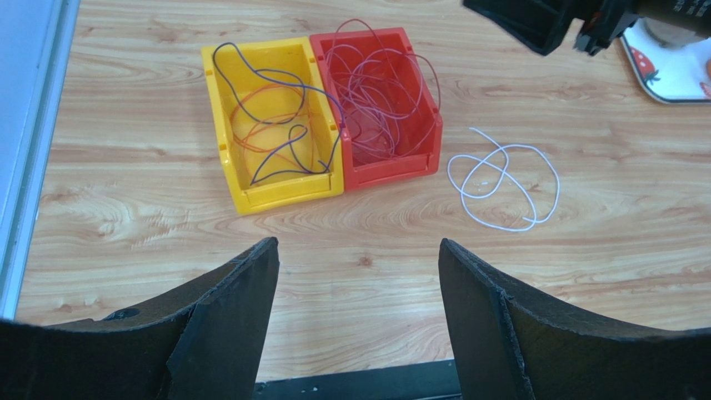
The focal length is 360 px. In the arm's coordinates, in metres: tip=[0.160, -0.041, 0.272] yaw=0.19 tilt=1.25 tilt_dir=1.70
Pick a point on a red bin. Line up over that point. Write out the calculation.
Red bin: at (392, 166)
Going straight down, the gripper lands at: (317, 306)
Offset right in the image ≈ 0.077 m
Offset up in the image ≈ 0.156 m
Image right, in the arm's axes = (cos(yaw), sin(yaw)) = (cos(0.19), sin(0.19)) = (0.982, 0.189)
Image up, in the arm's axes = (-sin(yaw), cos(yaw)) = (-0.189, 0.982)
Move = offset right · image right + offset up · image up = 0.077 · (0.982, 0.189) + 0.156 · (-0.189, 0.982) = (0.046, 0.168) m
New position = tip + move = (0.160, -0.041) + (0.046, 0.168) = (0.206, 0.127) m
Length of the move = √(0.046² + 0.168²) = 0.174 m
Already lined up (within 0.02 m)? 0.174 ≥ 0.02, so no
